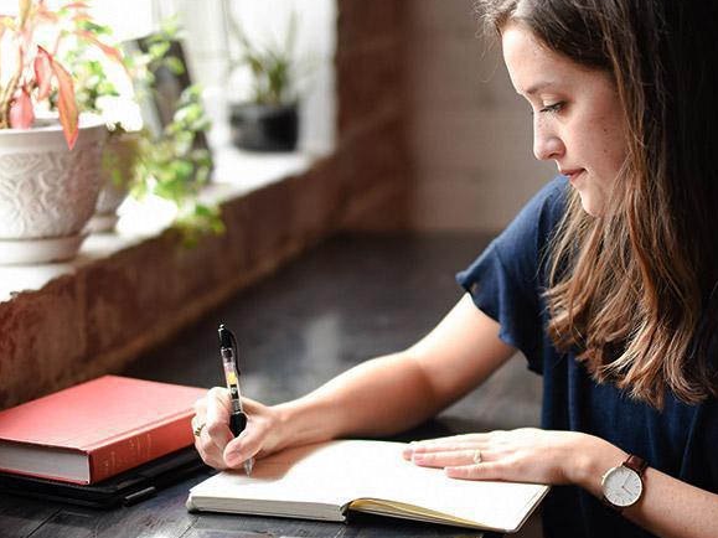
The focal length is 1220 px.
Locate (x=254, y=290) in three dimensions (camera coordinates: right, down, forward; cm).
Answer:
(-21, 4, 251)

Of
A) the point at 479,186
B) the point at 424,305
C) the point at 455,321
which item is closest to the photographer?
the point at 455,321

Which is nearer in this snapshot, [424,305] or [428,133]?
[424,305]

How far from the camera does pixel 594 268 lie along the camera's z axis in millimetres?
1538

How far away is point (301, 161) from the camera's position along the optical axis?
289cm

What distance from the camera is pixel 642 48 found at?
1.31 metres

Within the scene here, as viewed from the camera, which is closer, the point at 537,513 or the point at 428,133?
the point at 537,513

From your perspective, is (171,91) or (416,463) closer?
(416,463)

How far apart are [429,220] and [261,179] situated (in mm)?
1207

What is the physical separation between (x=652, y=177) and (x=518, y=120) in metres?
2.27

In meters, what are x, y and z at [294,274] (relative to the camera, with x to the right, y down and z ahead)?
(-0.14, 0.01, 2.67)

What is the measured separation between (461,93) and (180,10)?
44.7 inches

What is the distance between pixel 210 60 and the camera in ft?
9.53

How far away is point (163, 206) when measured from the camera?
2210 millimetres

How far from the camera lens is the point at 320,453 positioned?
1.48 meters

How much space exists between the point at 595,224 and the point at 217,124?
5.19 feet

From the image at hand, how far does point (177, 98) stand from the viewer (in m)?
2.41

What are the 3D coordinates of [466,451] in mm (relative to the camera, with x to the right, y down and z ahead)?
(124, 210, 1405)

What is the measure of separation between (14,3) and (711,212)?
3.86 ft

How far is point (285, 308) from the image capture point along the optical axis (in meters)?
2.36

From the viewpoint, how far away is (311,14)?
3038 millimetres

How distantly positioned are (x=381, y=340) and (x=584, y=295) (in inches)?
24.4

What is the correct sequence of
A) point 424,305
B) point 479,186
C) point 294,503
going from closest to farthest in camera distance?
point 294,503 < point 424,305 < point 479,186
